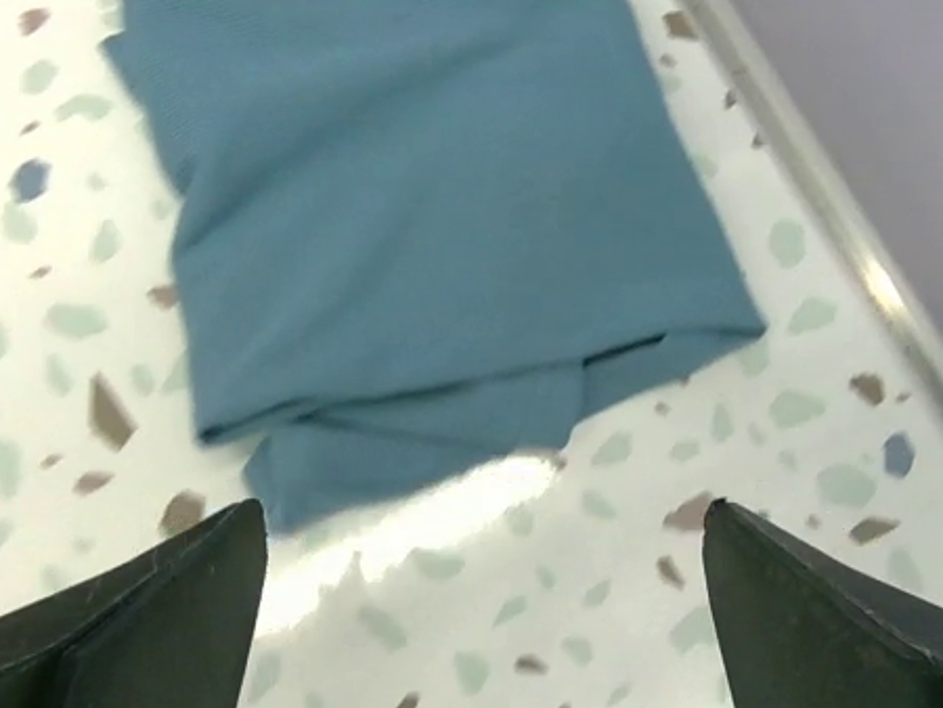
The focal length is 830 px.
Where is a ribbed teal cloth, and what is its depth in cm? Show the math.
Position in the image: (447, 246)
Opposite edges: (180, 227), (655, 82)
Apparent span = sqrt((655 - 180)^2 + (227 - 82)^2) = 497 px
Physical span: about 17.4 cm
Depth = focal length * physical span / apparent span = 830 * 17.4 / 497 = 29.1 cm
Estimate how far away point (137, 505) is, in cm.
27.5
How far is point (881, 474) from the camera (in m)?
0.30
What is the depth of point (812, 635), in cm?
9.9
